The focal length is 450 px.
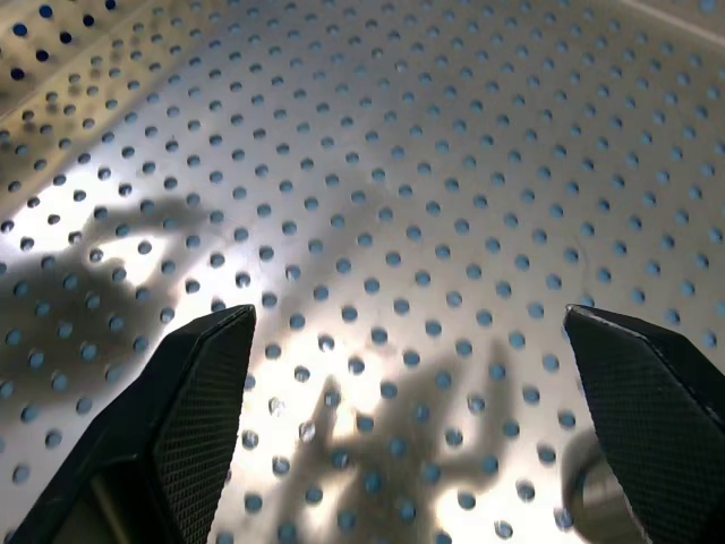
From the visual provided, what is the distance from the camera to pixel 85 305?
0.190 meters

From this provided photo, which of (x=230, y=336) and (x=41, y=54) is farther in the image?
(x=41, y=54)

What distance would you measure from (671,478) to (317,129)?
7.76 inches

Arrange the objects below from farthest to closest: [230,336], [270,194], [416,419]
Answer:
[270,194] > [416,419] > [230,336]

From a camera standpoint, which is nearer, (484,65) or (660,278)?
(660,278)

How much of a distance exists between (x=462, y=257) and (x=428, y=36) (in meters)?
0.132

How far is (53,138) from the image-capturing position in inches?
8.78

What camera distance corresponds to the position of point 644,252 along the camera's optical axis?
0.195 m

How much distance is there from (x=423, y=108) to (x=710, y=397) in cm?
19.2

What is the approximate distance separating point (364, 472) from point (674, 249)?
164 mm

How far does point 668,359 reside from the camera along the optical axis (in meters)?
0.070

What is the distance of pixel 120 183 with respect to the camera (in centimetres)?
21.3

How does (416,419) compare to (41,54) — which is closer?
(416,419)

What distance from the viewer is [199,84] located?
0.236 metres

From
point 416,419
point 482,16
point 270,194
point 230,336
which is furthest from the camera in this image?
point 482,16

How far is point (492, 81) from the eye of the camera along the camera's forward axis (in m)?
0.231

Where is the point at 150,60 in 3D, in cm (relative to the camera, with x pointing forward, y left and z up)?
(24.2, 11.2, 11.6)

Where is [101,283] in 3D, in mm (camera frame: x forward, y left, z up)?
(193, 110, -5)

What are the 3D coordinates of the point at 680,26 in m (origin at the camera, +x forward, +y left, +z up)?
(0.244, -0.180, 0.136)

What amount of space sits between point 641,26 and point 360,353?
0.239 meters

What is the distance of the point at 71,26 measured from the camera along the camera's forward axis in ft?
0.756

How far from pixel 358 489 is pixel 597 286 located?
129 mm

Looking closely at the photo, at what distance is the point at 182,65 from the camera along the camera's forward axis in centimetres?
24.1
